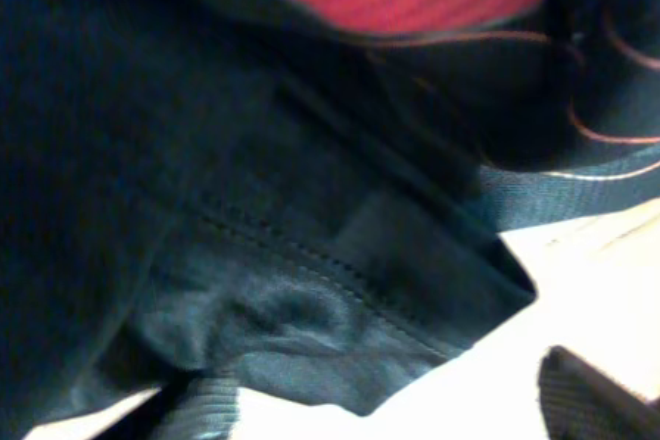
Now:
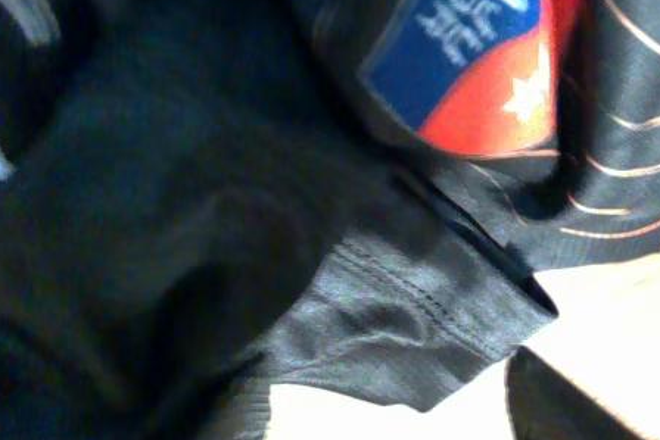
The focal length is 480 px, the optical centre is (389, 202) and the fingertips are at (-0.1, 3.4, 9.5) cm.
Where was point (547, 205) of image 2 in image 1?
[532, 132]
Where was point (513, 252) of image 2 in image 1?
[477, 205]
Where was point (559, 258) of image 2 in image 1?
[539, 210]
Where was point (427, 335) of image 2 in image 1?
[357, 325]
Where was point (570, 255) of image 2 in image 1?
[554, 205]
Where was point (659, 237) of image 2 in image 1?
out of view
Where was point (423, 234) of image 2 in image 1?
[344, 189]
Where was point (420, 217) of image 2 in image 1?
[341, 165]
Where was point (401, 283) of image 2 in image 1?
[317, 259]
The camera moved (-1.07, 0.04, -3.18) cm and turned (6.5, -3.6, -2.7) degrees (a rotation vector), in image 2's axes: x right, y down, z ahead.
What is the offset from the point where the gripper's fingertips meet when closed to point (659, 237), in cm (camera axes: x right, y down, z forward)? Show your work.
Same point in image 1: out of view, so can't triangulate
Estimated depth ≈ 12.7 cm
Right of the camera = (x − centre x) × depth / focal length = (659 − 389) × 12.7 / 480 = 7.1 cm
Down from the camera = (y − centre y) × depth / focal length = (237 − 202) × 12.7 / 480 = 0.9 cm
Offset = (right, down, depth) − fingertips = (7.1, 0.9, 12.7) − (-0.1, 3.4, 9.5) = (7.2, -2.5, 3.2) cm
Between the fingers? no
